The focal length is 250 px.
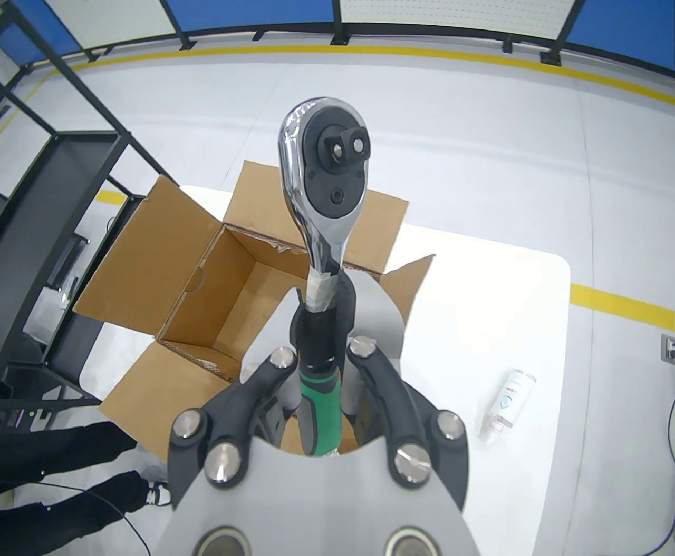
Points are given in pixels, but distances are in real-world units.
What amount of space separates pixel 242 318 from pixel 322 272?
48.2 centimetres

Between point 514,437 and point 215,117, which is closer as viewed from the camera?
point 514,437

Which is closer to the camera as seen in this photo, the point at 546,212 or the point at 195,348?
the point at 195,348

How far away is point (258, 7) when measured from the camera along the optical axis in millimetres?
1832

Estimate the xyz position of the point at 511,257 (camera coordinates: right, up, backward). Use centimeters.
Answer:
(38.8, 4.5, -51.6)

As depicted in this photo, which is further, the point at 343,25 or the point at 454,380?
the point at 343,25

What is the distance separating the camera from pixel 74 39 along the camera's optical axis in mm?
2248

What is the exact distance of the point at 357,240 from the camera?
39.8 centimetres

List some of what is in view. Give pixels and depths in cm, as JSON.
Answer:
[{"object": "small white bottle", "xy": [507, 402], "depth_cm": 40.5}, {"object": "wrench", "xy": [322, 174], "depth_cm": 9.7}, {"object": "table", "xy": [501, 306], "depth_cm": 48.8}, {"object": "box", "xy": [211, 284], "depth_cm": 46.8}]

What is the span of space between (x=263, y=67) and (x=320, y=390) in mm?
2564

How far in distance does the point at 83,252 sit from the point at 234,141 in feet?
3.760

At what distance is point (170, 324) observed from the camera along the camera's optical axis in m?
0.408

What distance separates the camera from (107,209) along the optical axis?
158.7 cm

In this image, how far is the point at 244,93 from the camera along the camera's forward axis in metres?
1.839

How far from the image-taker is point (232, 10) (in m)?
1.884

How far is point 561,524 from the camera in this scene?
77.5 cm

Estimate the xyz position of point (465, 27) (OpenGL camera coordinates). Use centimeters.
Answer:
(97.2, 175.9, -157.4)

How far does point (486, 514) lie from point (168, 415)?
1.689ft
